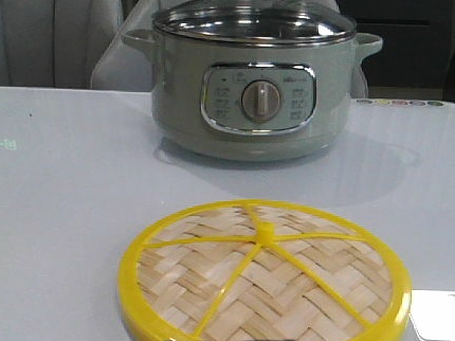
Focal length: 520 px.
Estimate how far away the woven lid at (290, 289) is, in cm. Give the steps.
Physical size ≈ 21.0 cm
Opposite edges: (121, 262), (407, 309)
Apparent size = √((407 - 121)² + (309 - 262)²) = 290 px
Depth = focal length × physical size / apparent size = 520 × 21.0 / 290 = 37.7 cm
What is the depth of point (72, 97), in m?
0.817
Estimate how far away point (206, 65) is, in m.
0.539
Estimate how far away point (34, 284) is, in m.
0.405
